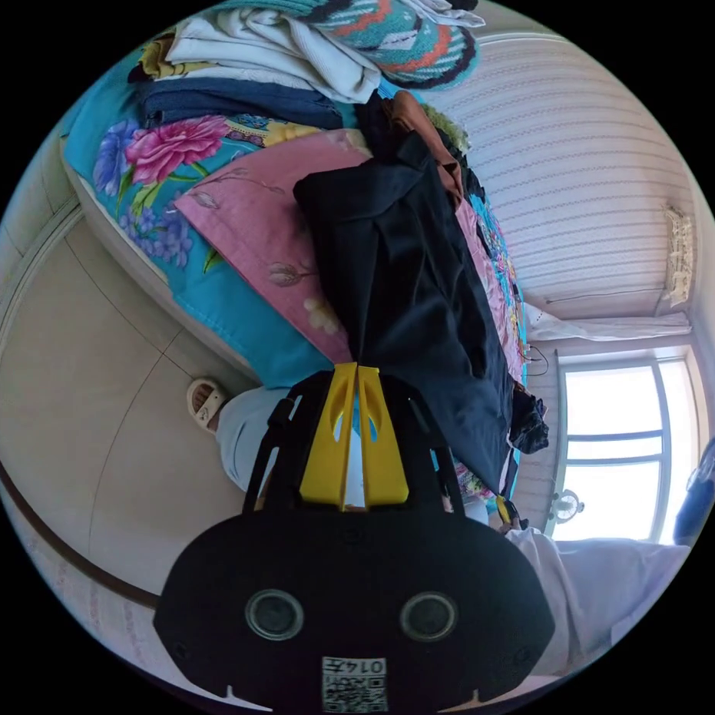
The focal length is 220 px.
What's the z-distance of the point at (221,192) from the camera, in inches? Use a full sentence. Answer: The estimated depth of the point at (221,192) from the camera is 5.4 inches.
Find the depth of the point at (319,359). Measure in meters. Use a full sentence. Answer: The distance between the lens and the point at (319,359) is 0.238 meters.
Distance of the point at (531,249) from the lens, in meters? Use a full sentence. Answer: Along the camera's viewing axis, the point at (531,249) is 1.624 meters out.
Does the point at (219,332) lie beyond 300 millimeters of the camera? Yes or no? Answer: No.
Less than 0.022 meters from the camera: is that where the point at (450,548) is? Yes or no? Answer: No.
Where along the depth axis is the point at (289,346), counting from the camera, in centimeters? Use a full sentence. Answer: In this image, the depth of the point at (289,346) is roughly 22.3 centimeters.
